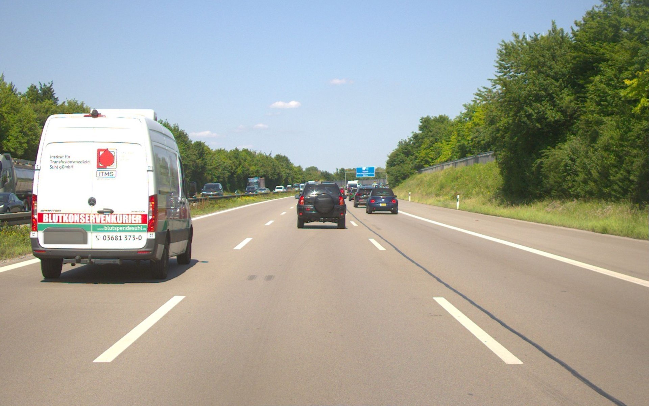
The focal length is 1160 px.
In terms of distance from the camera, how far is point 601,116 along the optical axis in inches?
2216

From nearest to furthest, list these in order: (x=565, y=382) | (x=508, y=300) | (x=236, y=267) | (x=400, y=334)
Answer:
(x=565, y=382) → (x=400, y=334) → (x=508, y=300) → (x=236, y=267)

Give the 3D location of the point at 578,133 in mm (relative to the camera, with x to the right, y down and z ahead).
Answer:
(14282, -3642, 64558)

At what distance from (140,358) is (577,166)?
52307 mm

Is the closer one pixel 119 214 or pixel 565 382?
pixel 565 382

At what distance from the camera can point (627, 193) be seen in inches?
1963

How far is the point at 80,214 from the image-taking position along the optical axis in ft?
53.1

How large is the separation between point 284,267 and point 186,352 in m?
10.9

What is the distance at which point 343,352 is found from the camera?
10.6 m

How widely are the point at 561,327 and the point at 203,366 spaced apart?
469 centimetres

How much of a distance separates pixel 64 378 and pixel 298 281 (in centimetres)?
952

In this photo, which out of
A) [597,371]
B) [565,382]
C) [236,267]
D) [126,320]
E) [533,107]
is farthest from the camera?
[533,107]

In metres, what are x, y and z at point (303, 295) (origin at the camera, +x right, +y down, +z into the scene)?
(-0.26, 1.32, 15.94)

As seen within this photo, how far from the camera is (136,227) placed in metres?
16.0

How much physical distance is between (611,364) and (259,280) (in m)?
9.16

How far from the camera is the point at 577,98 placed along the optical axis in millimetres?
63020

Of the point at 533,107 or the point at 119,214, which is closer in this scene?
the point at 119,214

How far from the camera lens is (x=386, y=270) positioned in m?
20.8

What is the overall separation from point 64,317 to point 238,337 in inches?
105

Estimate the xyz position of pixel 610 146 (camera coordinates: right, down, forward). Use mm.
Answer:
(13196, -2362, 52926)

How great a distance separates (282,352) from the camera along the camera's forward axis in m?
10.6

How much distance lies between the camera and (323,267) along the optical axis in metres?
21.6

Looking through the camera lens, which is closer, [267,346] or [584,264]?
[267,346]
